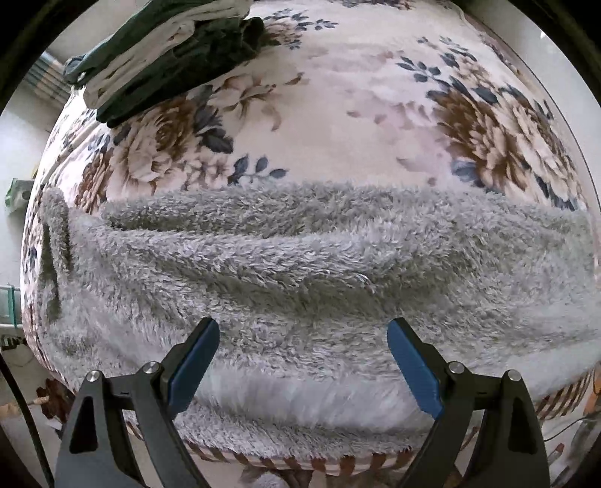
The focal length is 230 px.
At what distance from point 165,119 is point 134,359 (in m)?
0.321

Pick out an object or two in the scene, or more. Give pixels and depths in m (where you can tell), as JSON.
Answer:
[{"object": "grey fleece pants", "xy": [301, 270]}, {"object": "floral blanket", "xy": [338, 113], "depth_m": 0.211}]

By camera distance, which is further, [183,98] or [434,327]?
[183,98]

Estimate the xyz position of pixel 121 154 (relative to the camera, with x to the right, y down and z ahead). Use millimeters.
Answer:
(-282, -157, 248)

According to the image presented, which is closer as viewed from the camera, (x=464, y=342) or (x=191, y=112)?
(x=464, y=342)

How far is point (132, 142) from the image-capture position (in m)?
0.249

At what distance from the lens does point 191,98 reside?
25.1 cm

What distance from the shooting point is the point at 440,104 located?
7.78 inches

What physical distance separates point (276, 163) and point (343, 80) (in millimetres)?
150

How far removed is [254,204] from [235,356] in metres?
0.121

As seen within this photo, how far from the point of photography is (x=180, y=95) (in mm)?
256

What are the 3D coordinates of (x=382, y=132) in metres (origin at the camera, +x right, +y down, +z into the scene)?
(0.086, -0.127, 0.200)

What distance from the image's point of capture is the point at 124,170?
24.0 cm

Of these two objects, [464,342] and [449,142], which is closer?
[464,342]

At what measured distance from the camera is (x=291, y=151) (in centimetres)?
21.1

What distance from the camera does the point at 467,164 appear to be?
181 mm

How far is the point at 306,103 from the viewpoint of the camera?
0.718 feet

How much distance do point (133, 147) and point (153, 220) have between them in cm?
18.2
